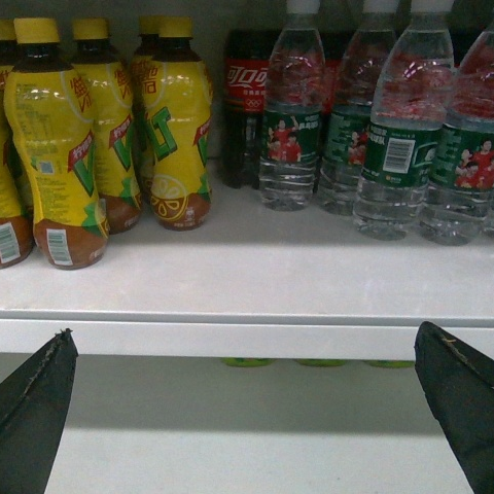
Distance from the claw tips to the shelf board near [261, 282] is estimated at 28 centimeters.
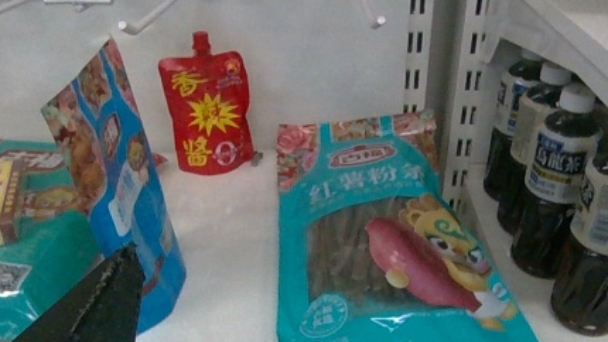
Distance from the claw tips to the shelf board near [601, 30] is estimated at 39 centimeters.
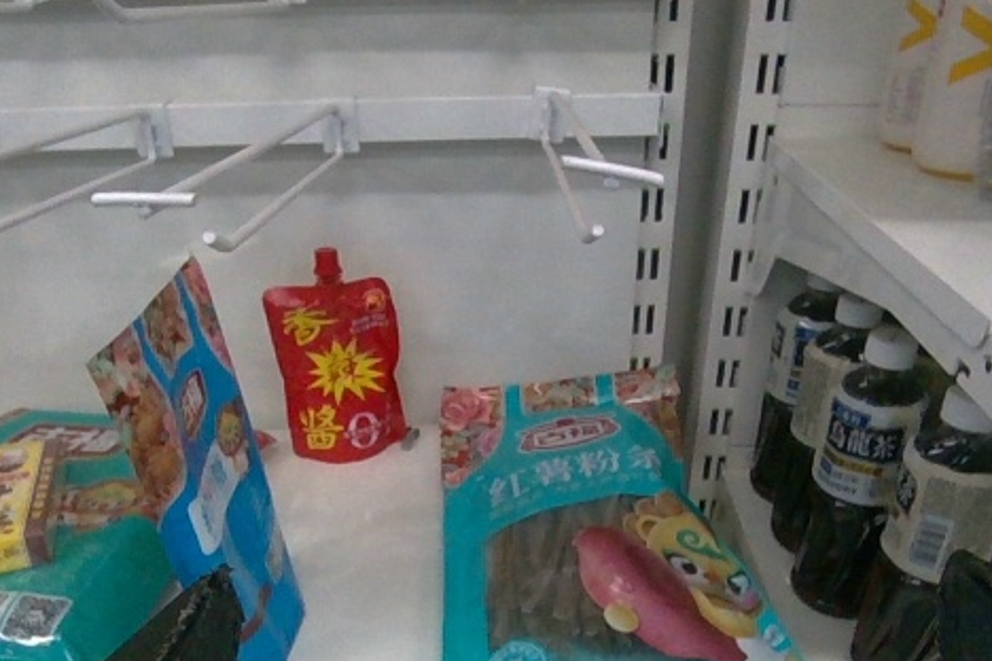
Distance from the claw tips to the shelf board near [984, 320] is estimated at 31 centimeters.
